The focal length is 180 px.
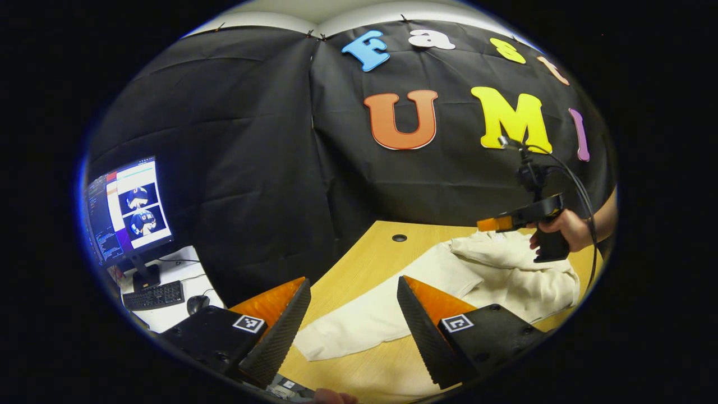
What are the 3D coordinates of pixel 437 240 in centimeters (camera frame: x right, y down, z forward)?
(26.3, 13.0, 54.1)

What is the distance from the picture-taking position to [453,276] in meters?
0.335

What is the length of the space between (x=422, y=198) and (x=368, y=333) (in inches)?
23.00

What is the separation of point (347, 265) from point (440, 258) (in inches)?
9.75

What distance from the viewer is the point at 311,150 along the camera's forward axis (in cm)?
76.6

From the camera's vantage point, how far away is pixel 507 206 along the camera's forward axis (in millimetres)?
519

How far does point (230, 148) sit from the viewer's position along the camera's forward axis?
558mm

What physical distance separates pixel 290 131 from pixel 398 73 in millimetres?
557

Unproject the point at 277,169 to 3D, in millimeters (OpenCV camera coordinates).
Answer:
(-339, -176, 695)

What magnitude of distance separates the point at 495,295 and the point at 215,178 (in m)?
0.956

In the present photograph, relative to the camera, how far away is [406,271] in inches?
14.95

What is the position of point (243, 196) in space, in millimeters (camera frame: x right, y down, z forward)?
(-466, -44, 628)

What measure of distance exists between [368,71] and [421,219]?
2.600ft

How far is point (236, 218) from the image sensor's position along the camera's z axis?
0.621 m

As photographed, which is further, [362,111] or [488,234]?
[362,111]

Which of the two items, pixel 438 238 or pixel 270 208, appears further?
pixel 270 208

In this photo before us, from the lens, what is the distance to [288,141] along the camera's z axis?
696mm

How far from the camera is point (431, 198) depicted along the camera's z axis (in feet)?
2.197

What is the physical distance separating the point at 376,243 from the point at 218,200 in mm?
640

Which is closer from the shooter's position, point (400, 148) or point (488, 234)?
point (488, 234)

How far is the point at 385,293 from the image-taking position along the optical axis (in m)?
0.330
